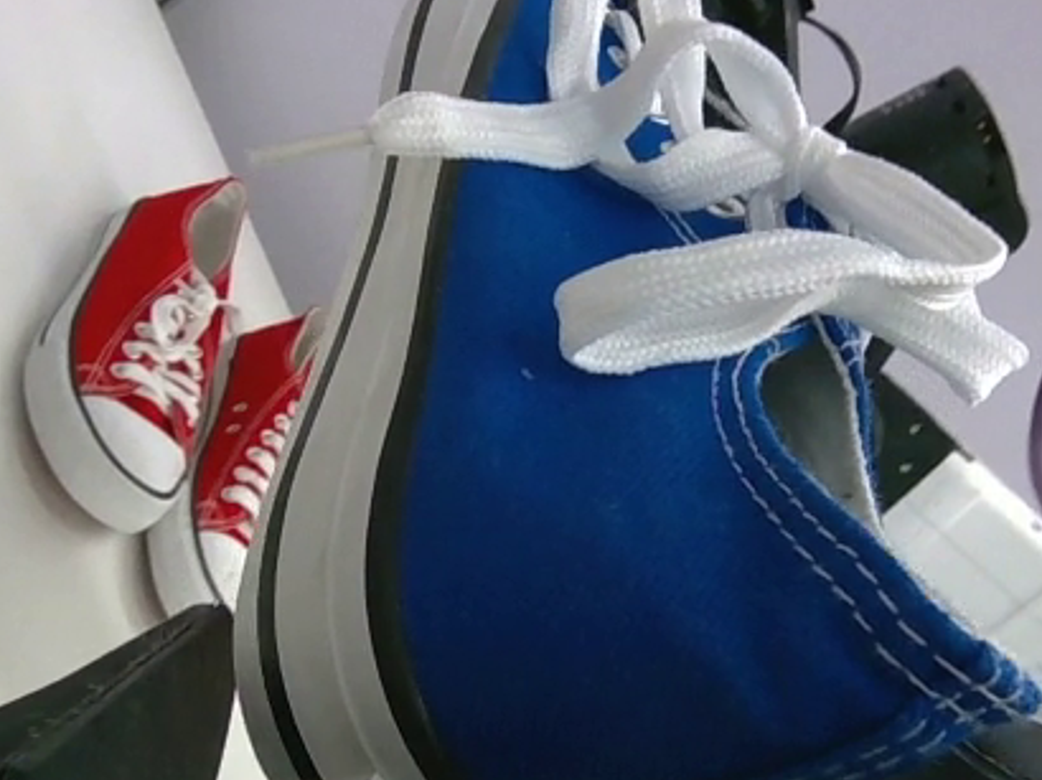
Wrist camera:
is the red shoe near (118, 369) thinner than 5 cm across
True or false?
False
What's the depth to the blue shoe near (555, 550)? [centimeters]
10.3 cm
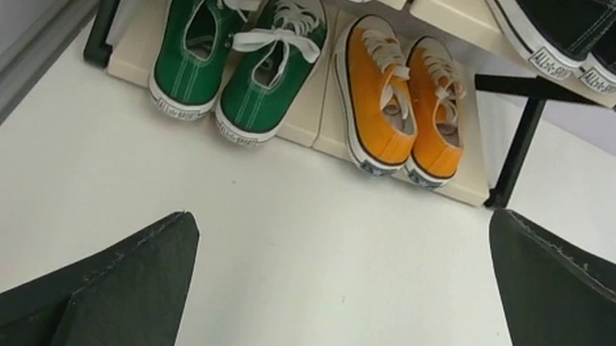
is the orange shoe near (374, 72) thinner than 6 cm across
True or false?
False
What's the depth to the orange shoe near (374, 72)? [centimeters]
58.8 cm
